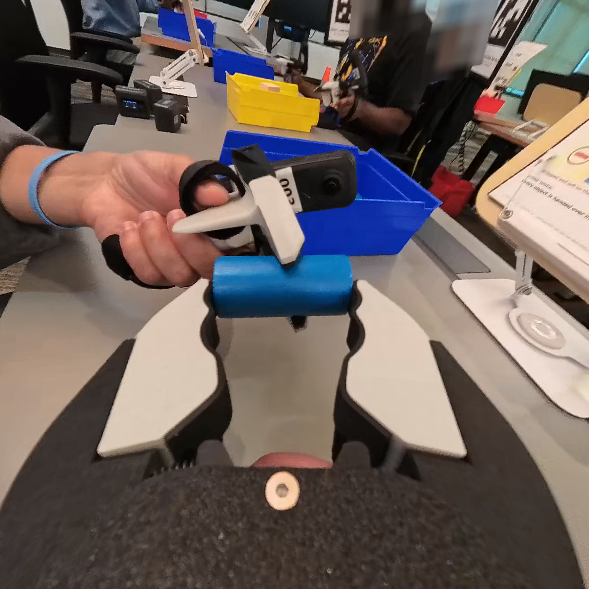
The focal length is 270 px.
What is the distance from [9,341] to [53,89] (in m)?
0.957

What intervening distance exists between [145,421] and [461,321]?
1.403 feet

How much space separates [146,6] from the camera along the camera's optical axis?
1.517 metres

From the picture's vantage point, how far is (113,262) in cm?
18.9

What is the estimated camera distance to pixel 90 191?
204 millimetres

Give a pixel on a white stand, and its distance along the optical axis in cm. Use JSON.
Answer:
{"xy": [541, 346], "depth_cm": 37.8}

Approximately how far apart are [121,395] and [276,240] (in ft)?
0.260

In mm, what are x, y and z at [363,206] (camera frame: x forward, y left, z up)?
(367, -90, 115)

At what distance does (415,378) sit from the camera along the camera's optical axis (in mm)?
77

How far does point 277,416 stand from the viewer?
0.239 m

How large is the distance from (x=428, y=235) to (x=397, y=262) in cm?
15.9

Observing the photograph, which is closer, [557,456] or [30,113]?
[557,456]

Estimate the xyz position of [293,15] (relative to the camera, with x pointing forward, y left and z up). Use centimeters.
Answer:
(297.4, 1.6, 293.7)

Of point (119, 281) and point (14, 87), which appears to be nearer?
point (119, 281)

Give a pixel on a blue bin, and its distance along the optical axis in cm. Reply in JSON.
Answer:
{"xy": [365, 216], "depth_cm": 38.4}

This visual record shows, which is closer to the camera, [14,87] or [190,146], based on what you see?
[190,146]

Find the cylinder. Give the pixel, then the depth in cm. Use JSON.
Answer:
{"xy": [277, 286], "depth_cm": 12.0}

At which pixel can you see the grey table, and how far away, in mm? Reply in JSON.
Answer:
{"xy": [66, 311], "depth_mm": 263}

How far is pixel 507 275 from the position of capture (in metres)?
0.520

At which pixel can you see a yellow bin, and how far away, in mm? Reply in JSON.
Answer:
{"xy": [270, 107], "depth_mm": 894}

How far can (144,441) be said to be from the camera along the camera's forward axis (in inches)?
2.30

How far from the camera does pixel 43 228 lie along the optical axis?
0.282 metres
